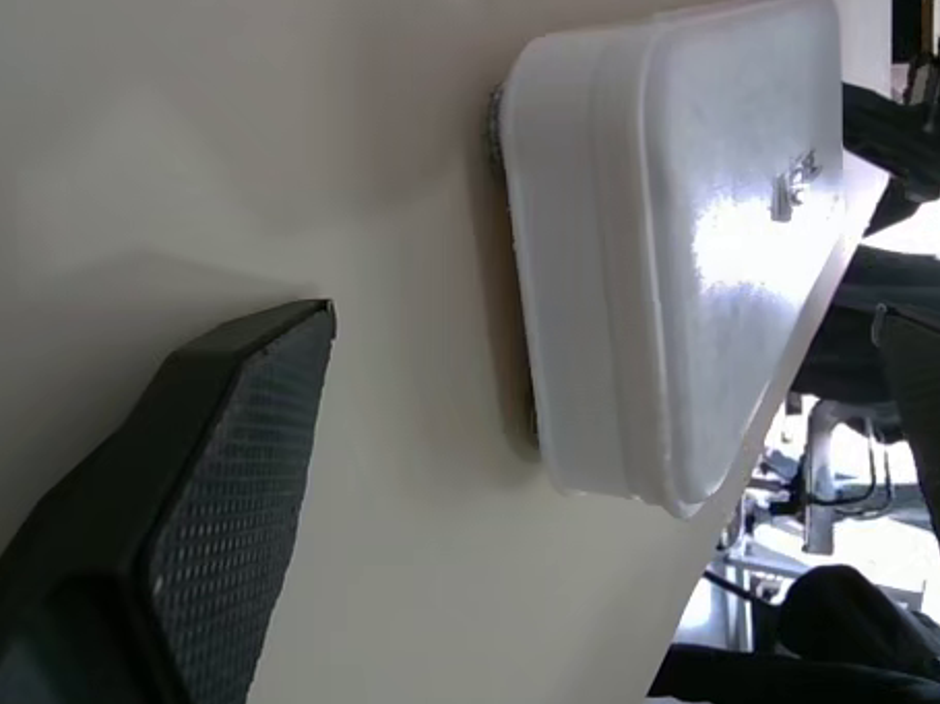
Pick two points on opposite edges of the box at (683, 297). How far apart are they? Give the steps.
True span ≈ 7.9 cm
Endpoints: (665, 15), (698, 512)
Span in pixels = sqrt((698 - 665)^2 + (512 - 15)^2) = 498 px
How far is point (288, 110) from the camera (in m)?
0.10
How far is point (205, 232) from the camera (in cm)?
8.8
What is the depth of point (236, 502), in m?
0.07
